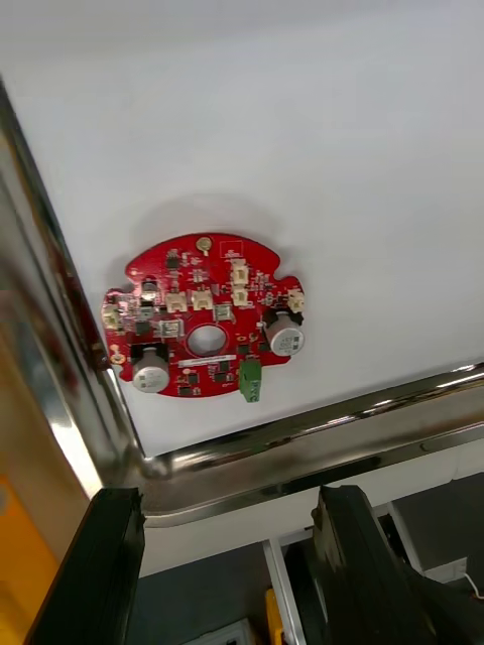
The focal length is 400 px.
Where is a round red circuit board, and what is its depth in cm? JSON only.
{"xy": [203, 318], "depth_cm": 18.3}
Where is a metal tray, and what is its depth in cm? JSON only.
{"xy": [303, 423], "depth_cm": 23.0}
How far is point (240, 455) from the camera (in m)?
0.223
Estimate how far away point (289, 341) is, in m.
0.180
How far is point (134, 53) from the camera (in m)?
0.145
